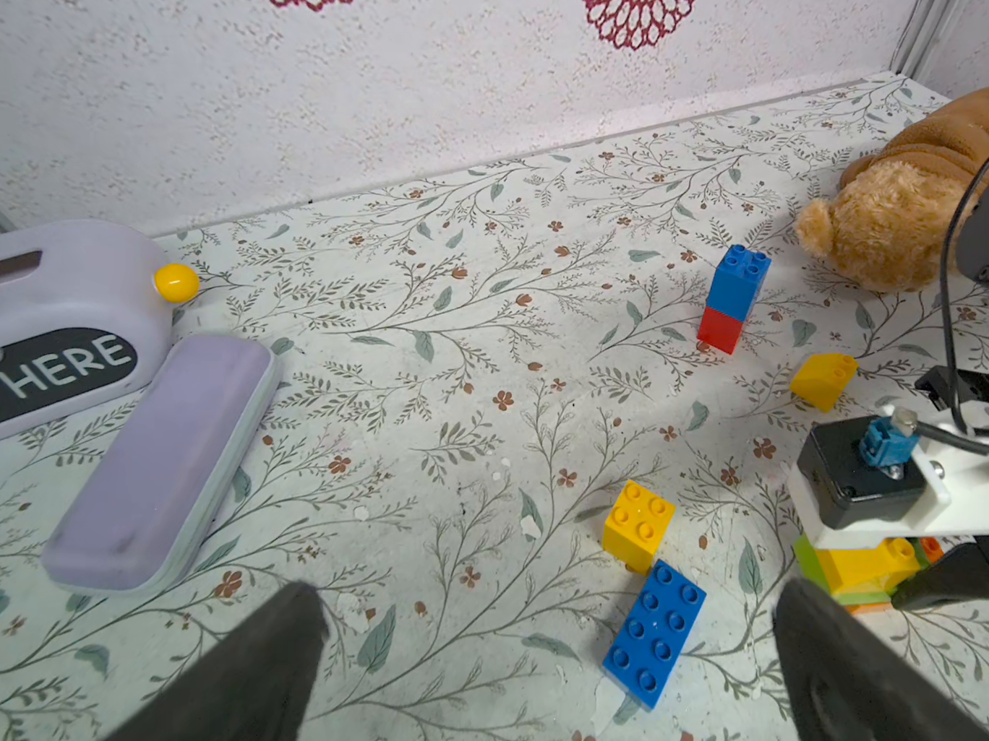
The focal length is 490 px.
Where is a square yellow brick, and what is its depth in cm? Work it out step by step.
Pixel: (640, 517)
Endpoints: (621, 560), (652, 494)
Size in the image = sqrt((652 - 621)^2 + (560 - 494)^2) = 73 px
Physical size: about 4.3 cm
Distance from the camera = focal length * physical size / size in the image = 490 * 4.3 / 73 = 28.9 cm
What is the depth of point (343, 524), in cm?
32.4
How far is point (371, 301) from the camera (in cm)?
44.9
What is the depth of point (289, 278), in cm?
47.2
